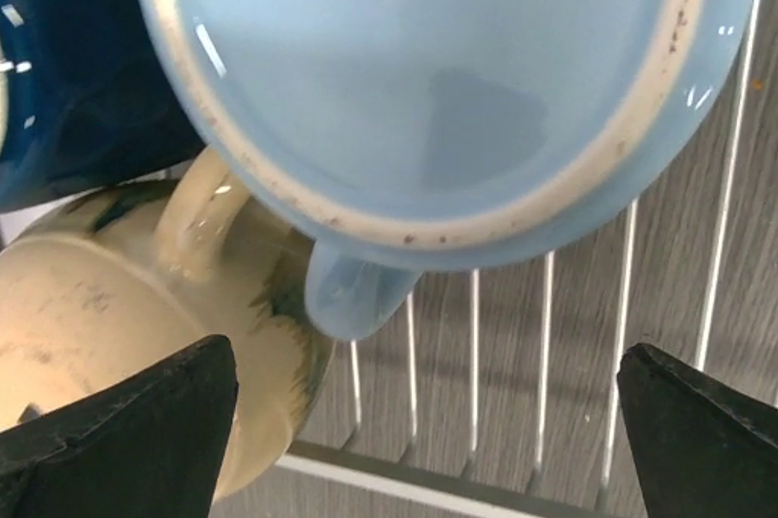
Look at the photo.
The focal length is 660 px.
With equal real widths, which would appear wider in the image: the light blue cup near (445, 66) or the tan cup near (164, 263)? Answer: the light blue cup
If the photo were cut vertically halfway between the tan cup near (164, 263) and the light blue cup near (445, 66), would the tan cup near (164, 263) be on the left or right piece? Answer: left
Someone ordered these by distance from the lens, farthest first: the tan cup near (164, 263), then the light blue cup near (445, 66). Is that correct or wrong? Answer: correct
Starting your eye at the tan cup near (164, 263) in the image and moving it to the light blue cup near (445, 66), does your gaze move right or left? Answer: right
